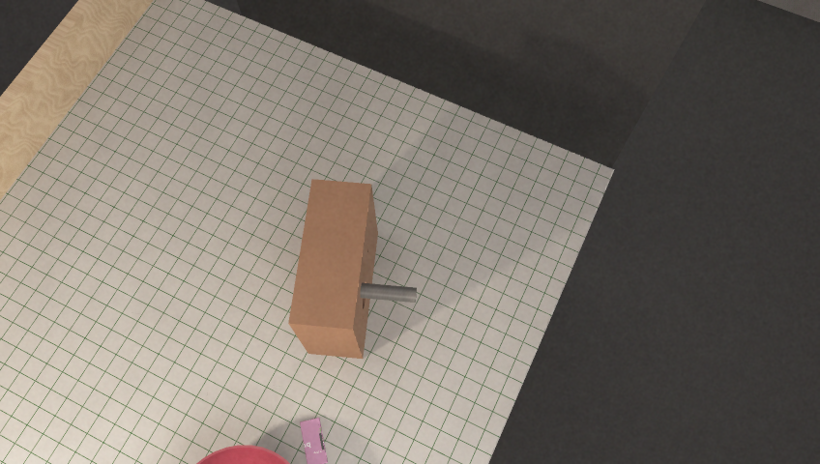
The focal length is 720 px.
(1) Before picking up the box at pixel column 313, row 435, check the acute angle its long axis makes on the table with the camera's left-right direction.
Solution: about 77°
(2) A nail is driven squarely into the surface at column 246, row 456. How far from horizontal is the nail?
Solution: about 29°
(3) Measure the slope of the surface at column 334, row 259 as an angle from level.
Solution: about 0°
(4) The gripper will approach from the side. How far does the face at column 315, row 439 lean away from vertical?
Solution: about 90°
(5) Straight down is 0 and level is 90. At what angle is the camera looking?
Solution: about 22°
